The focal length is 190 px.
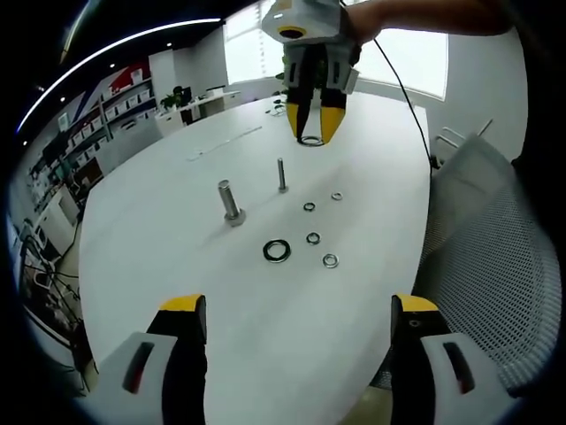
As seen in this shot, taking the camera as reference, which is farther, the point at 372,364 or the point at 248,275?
the point at 248,275

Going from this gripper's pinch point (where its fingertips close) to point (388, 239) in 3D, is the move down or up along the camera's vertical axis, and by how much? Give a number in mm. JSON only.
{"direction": "up", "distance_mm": 27}

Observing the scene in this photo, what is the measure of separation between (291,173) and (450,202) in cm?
31.4

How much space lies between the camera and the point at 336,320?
0.544 ft

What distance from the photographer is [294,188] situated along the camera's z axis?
0.333 metres

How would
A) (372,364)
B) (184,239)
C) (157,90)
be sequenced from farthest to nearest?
(157,90) → (184,239) → (372,364)

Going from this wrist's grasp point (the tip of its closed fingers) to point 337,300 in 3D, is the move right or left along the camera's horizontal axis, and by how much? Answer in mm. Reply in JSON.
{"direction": "right", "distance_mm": 44}

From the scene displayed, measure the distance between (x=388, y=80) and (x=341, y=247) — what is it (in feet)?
8.707

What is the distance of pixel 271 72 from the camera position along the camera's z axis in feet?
9.334

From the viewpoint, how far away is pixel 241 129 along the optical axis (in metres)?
0.636

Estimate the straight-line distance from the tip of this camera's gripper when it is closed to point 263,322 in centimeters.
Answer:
8.0

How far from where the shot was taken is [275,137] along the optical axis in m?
0.536

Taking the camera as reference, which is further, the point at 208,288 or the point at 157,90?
the point at 157,90

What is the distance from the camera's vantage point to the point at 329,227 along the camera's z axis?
0.848ft

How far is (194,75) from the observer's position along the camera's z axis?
3.480 meters

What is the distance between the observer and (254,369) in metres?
0.131

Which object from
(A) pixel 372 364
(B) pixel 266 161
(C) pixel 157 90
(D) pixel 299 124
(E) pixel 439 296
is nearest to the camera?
(A) pixel 372 364

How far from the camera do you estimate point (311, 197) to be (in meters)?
0.309

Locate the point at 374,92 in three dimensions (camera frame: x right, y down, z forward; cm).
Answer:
(110.0, -166.7, 193.5)

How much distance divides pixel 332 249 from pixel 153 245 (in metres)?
0.284

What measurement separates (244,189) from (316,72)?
237mm

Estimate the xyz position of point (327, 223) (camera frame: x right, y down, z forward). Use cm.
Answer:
(5.0, 1.0, 26.5)

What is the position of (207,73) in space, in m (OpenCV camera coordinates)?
(-2.146, -3.597, 3.333)

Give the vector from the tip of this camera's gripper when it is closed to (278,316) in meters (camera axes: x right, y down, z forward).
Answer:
(-0.018, 0.044, 0.057)

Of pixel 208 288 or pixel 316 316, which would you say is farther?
pixel 208 288

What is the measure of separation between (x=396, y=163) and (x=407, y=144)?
18.8 cm

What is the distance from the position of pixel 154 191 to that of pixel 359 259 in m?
0.473
